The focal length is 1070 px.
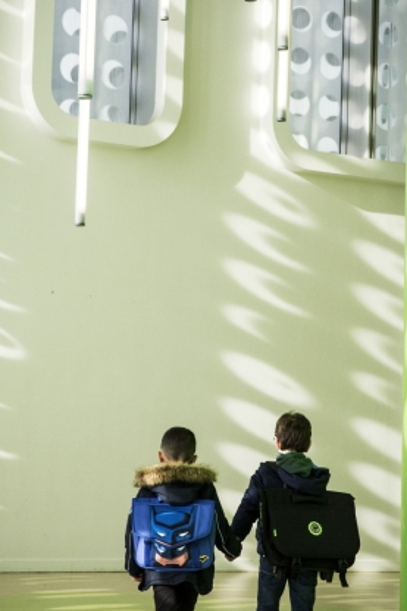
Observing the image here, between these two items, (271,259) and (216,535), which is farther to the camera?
(271,259)

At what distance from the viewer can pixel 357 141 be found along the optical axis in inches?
383

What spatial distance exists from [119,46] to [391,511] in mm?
4565

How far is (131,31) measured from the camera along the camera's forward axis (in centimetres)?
887

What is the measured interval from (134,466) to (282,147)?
2.91 meters

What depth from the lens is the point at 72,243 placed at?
8281mm

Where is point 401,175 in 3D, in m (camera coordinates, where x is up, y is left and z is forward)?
(1.14, -1.74, 9.40)

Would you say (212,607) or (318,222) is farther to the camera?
(318,222)

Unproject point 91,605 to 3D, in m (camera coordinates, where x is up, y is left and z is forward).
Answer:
(-1.86, 0.69, 6.57)

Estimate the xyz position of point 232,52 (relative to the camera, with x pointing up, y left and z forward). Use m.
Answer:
(2.12, -0.25, 8.94)

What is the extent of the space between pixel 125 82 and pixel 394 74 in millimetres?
2589

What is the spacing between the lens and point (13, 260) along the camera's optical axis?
8.09 metres

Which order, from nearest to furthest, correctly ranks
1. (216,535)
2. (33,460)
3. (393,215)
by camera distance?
1. (216,535)
2. (33,460)
3. (393,215)

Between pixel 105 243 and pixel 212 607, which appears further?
pixel 105 243

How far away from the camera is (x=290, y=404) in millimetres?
8903

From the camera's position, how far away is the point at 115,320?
8377mm

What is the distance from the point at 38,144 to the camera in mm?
8233

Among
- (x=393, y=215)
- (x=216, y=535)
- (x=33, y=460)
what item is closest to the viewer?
(x=216, y=535)

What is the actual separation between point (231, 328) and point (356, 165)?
185cm

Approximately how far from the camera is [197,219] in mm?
8725

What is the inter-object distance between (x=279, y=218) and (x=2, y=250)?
2397 mm

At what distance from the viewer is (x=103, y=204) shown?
8.43m

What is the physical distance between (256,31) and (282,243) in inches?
70.8
